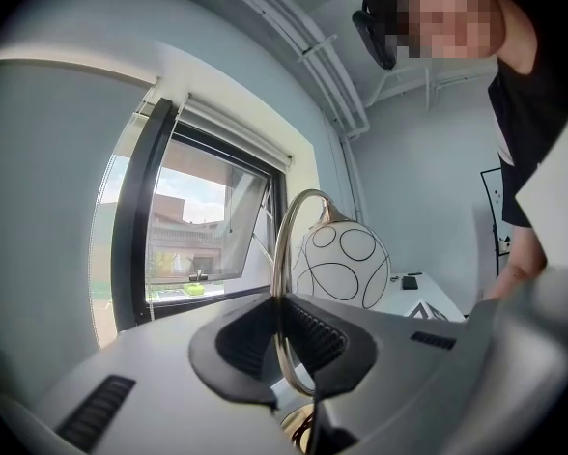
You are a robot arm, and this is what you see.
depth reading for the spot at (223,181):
73 centimeters
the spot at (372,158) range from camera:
184 centimeters
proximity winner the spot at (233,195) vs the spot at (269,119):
the spot at (269,119)
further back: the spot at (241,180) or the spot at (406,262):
the spot at (406,262)
